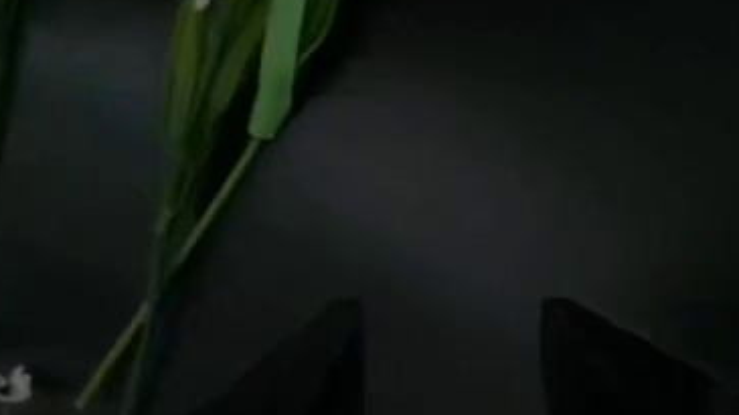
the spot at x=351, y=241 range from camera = 287 millimeters
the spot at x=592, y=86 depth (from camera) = 236 millimeters
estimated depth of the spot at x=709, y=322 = 209 millimeters
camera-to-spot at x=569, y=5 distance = 243 millimeters
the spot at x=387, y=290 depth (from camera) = 275 millimeters
